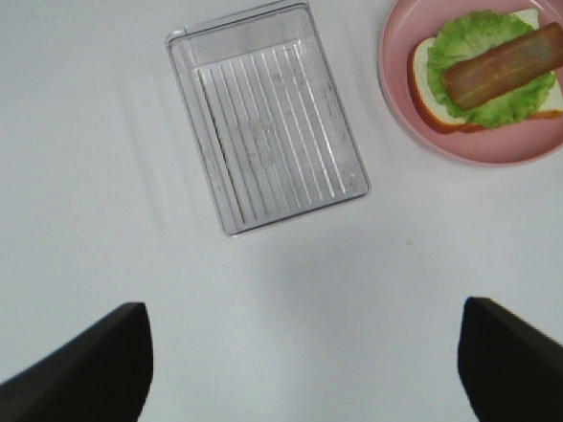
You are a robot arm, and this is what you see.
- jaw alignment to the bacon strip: Right by 0.196 meters, then up by 0.041 meters
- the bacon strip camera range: 0.439 meters
